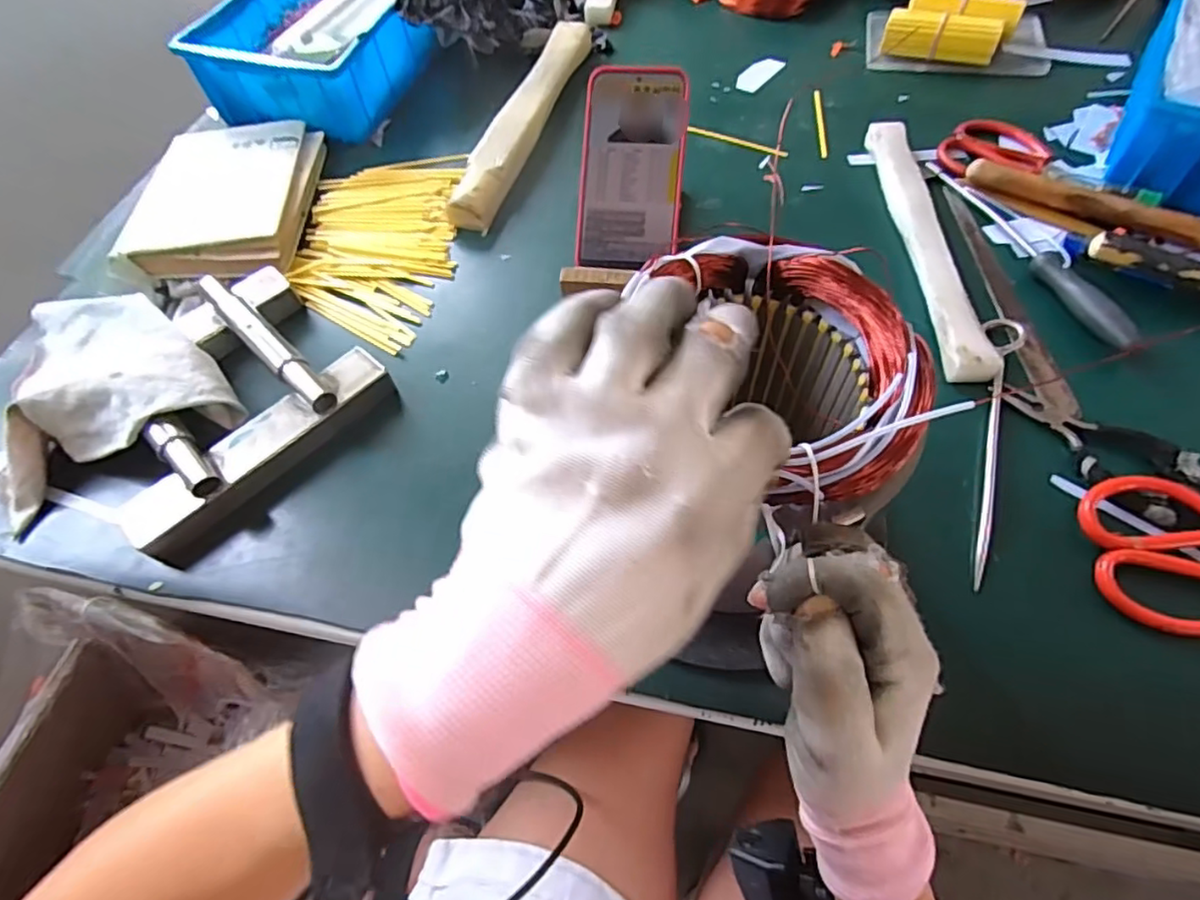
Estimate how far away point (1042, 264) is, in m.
0.50
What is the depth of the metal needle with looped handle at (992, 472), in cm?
42.4
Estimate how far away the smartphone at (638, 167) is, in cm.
50.1
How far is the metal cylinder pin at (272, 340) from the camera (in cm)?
47.7
